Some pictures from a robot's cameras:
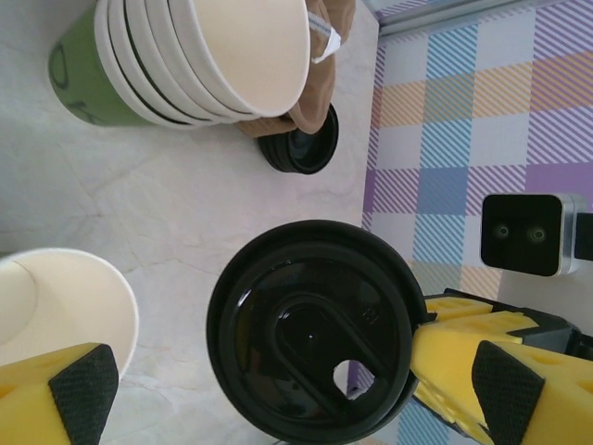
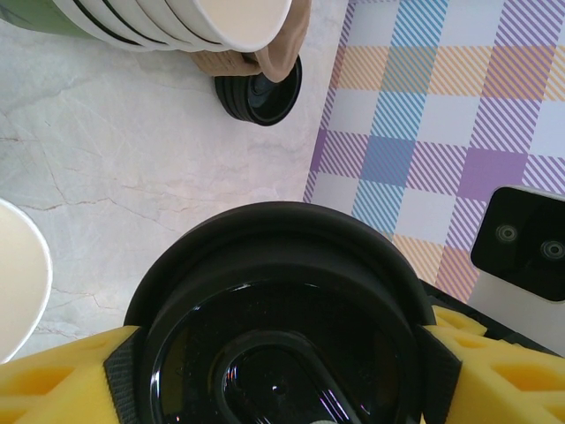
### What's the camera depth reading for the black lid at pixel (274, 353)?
85 millimetres from the camera.

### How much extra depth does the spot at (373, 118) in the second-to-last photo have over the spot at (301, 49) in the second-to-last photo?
By about 558 millimetres.

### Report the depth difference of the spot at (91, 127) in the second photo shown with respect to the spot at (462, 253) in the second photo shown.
Roughly -330 millimetres.

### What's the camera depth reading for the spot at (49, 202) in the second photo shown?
254 millimetres.

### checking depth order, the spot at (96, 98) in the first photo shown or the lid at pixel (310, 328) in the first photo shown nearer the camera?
Going with the lid at pixel (310, 328) in the first photo shown.

